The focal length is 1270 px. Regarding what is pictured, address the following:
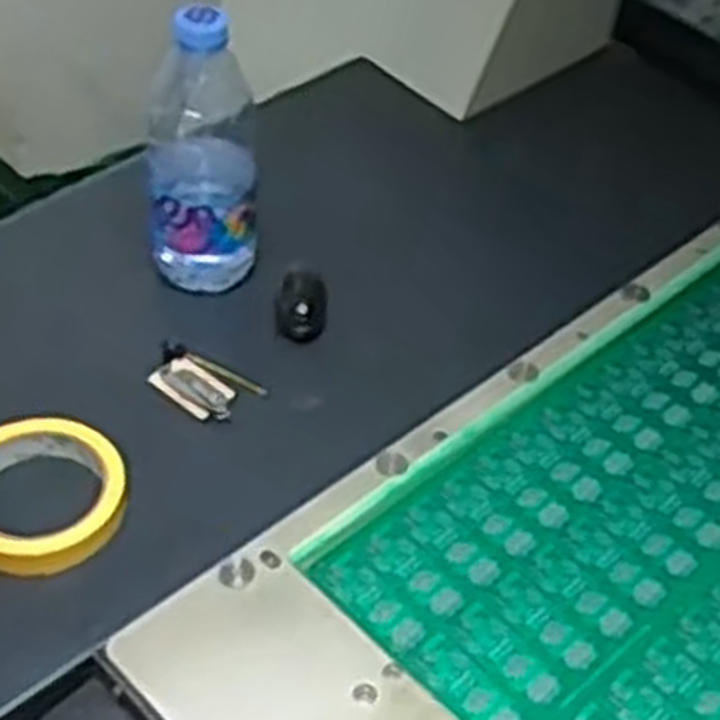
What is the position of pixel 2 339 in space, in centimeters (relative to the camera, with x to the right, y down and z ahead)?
(-22.6, -1.3, 81.8)

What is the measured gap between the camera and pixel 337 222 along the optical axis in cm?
86.9

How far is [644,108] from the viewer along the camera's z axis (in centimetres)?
122.6

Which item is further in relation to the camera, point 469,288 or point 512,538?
point 469,288

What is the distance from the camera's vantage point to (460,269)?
91.0cm

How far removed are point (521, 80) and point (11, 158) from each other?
94.2 cm

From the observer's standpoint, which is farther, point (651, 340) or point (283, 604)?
point (651, 340)

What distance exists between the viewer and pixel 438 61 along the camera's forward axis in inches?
41.74

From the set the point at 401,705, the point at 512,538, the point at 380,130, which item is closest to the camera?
the point at 401,705

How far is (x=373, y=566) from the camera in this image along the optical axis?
72.1 centimetres

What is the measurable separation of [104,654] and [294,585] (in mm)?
107

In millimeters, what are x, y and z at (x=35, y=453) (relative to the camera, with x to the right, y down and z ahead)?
(-192, 56, 763)

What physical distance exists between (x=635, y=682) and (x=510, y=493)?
140 millimetres

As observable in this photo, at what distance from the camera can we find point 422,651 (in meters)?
0.682

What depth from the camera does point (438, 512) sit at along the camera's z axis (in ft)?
2.461

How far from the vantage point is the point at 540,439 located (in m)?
0.790

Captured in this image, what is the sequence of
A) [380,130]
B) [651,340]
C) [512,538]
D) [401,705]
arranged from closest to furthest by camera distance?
[401,705] < [512,538] < [651,340] < [380,130]

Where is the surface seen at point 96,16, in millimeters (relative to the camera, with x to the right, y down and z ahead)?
(-354, -463, 1749)

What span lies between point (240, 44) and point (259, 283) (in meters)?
0.379

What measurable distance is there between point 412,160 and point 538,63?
183 millimetres

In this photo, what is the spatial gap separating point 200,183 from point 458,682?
0.371 m

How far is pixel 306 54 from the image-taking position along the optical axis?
45.46 inches
